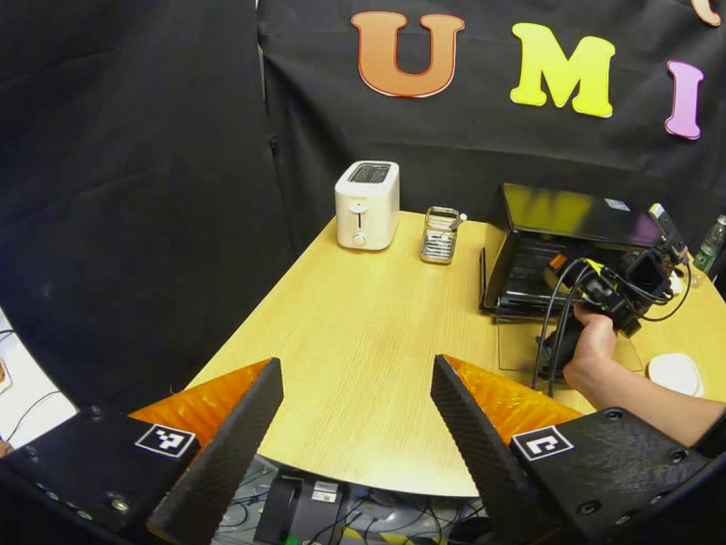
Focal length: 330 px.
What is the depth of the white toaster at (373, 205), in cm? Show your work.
True size ≈ 13.0 cm
Opposite edges: (335, 205), (398, 205)
Apparent size = 398 - 335 = 63 px
Depth = focal length * true size / apparent size = 330 * 13.0 / 63 = 68.1 cm
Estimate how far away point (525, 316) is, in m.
0.51
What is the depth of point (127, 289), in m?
0.61
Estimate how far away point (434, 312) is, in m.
0.55
